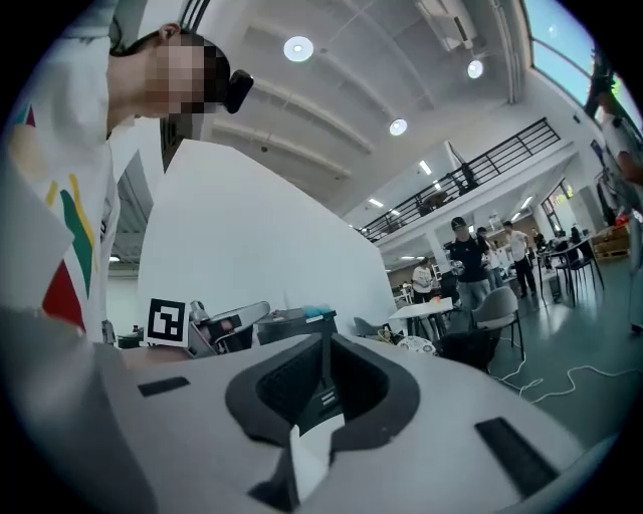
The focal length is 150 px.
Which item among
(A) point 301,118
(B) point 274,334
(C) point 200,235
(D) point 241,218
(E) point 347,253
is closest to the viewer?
(B) point 274,334

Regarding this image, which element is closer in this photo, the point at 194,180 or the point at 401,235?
the point at 194,180

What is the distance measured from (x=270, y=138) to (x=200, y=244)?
166.83 inches

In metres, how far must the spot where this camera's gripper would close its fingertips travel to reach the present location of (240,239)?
1.71

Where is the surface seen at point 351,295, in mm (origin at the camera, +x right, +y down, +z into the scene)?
(433, 573, 2283)

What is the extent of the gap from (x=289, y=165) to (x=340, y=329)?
5283 mm

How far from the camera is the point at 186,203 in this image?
1287 millimetres

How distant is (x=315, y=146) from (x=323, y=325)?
213.96 inches

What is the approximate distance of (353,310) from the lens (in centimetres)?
218.2

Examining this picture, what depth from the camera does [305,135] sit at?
3.99 meters

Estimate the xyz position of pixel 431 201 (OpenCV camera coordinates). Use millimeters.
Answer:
(3321, -1755, 3925)

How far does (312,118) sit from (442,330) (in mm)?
5571

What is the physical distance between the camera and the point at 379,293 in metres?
2.80

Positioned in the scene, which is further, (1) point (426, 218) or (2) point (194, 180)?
(1) point (426, 218)

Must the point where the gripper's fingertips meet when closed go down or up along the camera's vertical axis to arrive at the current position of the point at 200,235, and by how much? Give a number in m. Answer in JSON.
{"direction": "up", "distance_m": 0.288}

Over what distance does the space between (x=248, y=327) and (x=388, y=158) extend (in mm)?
6042

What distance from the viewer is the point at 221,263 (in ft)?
4.40

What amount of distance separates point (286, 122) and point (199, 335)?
5.34m

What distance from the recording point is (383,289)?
2.94m

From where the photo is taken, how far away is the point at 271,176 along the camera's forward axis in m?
2.23

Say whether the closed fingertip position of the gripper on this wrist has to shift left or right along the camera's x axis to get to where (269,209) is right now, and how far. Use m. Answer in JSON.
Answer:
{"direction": "left", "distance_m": 0.711}

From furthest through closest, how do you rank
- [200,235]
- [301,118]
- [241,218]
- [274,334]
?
[301,118] → [241,218] → [200,235] → [274,334]

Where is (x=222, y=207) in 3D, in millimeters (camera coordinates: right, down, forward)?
(-1163, -595, 1531)

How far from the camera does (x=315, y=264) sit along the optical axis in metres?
2.08

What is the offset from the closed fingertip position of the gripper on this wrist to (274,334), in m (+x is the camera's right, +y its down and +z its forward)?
(-0.293, 0.424, 0.763)

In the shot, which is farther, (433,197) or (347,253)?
(433,197)

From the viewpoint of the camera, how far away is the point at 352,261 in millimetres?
2626
